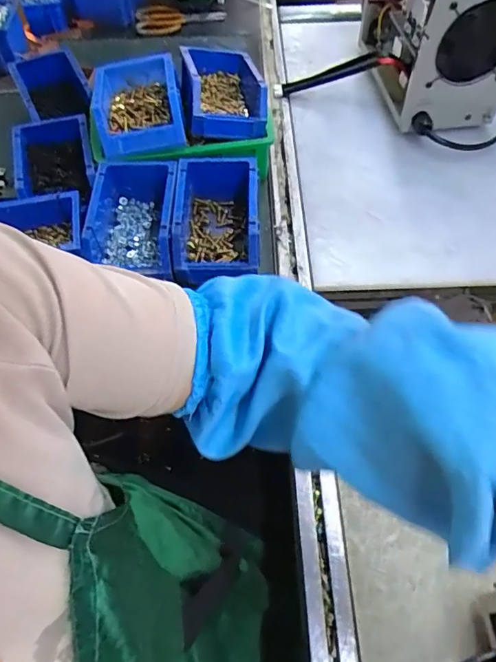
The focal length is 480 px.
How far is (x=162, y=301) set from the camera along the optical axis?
0.880 ft

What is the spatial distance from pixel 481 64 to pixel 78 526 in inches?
30.65

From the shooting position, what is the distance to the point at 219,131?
626 mm

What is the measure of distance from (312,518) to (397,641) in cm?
11.7

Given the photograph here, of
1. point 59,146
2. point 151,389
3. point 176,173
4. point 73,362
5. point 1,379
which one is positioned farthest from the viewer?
point 59,146

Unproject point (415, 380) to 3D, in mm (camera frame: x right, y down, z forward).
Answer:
(71, 21, 201)

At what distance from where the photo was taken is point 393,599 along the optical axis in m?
0.416

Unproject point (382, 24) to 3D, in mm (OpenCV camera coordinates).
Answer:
(242, -554, 859)

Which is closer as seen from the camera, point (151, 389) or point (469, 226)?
point (151, 389)

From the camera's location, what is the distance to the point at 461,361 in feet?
0.643

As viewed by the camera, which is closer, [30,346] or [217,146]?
[30,346]

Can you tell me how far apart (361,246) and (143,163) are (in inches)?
12.18

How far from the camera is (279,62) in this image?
0.883m

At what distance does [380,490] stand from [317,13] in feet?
3.819

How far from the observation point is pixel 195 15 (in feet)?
3.337

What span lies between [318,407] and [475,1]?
0.640m

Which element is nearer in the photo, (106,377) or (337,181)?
(106,377)

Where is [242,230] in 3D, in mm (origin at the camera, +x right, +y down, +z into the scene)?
(-7, -132, 628)

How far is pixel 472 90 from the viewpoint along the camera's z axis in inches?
28.20

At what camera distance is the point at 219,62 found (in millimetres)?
726

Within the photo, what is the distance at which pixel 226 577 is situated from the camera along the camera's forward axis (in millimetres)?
457

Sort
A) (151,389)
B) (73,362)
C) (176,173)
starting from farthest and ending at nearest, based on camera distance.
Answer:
(176,173) > (151,389) > (73,362)

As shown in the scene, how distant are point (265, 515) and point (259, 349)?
0.417 metres
